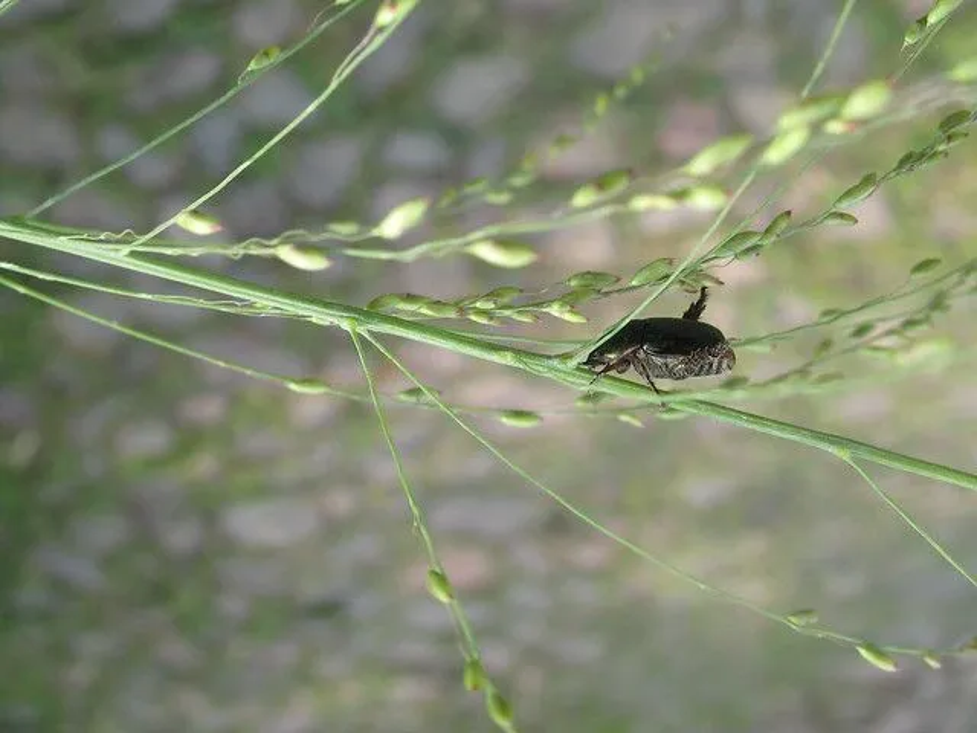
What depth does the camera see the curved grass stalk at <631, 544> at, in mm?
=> 108 mm.
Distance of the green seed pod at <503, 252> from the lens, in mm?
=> 99 mm.
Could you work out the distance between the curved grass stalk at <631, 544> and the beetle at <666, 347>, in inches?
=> 0.7 in.
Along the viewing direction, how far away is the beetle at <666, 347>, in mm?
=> 118 mm.
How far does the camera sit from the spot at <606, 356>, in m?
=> 0.115 m.
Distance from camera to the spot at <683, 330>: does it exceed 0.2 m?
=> No.
